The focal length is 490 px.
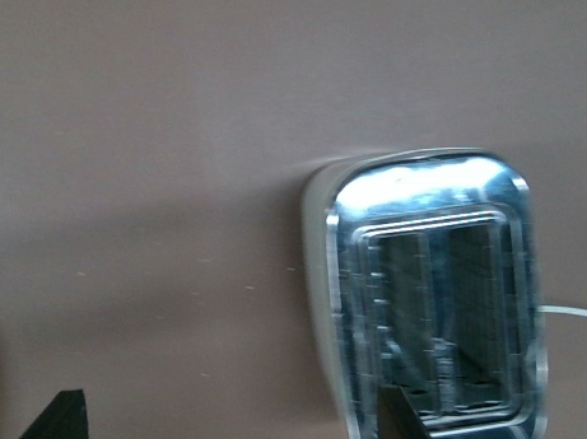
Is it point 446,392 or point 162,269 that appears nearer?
point 446,392

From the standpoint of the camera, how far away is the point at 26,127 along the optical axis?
0.498 meters

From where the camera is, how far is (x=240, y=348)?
54.0 cm

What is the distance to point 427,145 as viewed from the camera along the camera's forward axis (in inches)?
21.09

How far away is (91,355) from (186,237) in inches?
6.65

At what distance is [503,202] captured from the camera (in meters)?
0.357

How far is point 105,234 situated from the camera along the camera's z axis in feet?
1.692

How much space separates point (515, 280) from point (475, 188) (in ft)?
0.249

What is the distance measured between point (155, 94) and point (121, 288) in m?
0.210

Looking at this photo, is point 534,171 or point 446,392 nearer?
point 446,392

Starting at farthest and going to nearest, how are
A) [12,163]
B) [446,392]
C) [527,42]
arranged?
[527,42] > [12,163] > [446,392]

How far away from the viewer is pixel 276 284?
53.6cm

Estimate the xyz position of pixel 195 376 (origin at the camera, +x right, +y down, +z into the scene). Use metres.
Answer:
(-0.109, 0.173, 0.539)

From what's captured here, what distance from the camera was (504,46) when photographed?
0.533 m

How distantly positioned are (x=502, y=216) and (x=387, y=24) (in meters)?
0.264

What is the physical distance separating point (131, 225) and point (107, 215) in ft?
0.091

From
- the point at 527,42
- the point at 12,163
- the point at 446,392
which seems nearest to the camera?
the point at 446,392

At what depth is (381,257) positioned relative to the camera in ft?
1.330

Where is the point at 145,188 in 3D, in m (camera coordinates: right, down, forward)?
(-0.157, -0.032, 0.515)

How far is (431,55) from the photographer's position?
1.729ft

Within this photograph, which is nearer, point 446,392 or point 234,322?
point 446,392

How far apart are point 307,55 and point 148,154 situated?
0.197m

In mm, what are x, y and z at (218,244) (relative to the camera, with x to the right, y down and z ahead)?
(-81, 27, 527)
